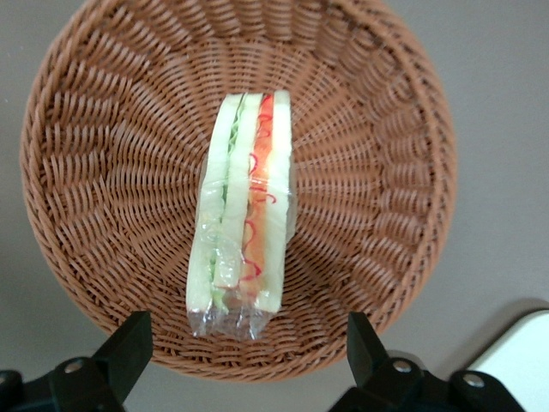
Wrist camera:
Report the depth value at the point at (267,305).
16.5 centimeters

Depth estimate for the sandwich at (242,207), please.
17.7 centimeters

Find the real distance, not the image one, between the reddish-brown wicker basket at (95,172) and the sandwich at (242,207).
15.5 centimeters

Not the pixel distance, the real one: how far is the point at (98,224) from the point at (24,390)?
18.3 centimeters

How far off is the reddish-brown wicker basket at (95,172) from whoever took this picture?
26.3 centimeters

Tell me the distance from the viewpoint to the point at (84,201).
25.6 centimeters

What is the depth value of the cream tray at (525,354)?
30.0 centimeters

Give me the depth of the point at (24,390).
10.1 centimeters

